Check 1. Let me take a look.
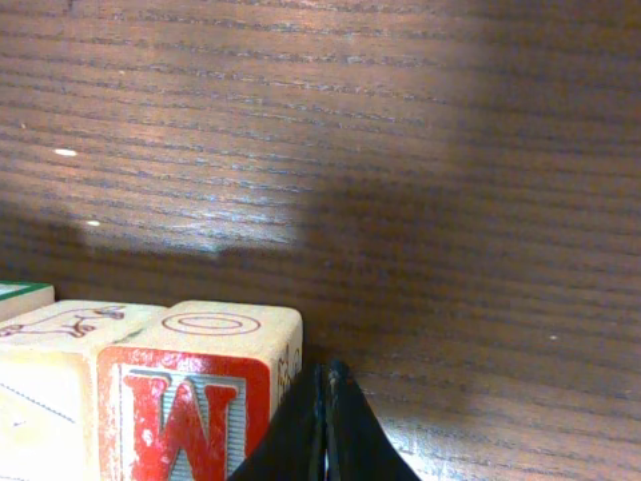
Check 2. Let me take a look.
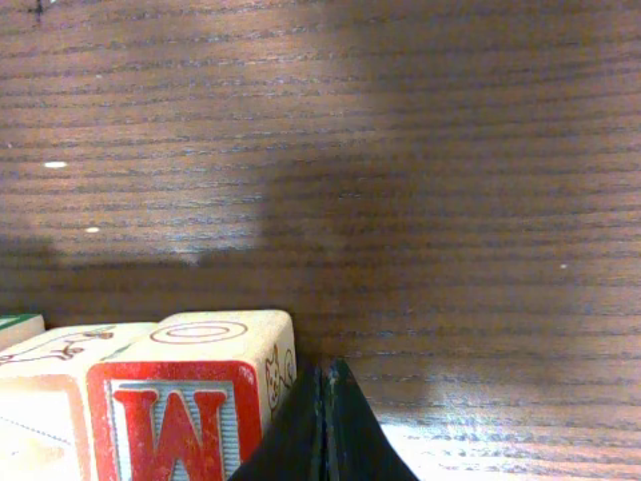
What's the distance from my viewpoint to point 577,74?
It's about 88 mm away.
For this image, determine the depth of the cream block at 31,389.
77 mm.
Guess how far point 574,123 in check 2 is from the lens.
Somewhere near 89 mm.
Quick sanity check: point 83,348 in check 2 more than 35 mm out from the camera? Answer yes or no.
Yes.
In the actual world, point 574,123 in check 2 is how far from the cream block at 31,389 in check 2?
Around 117 mm.
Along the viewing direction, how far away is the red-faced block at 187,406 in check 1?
Looks like 73 mm.
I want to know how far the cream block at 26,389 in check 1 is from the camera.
It's 76 mm away.
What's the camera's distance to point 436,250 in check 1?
It's 93 mm away.
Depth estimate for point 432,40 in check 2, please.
Roughly 90 mm from the viewpoint.
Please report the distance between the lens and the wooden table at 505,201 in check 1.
90 mm.
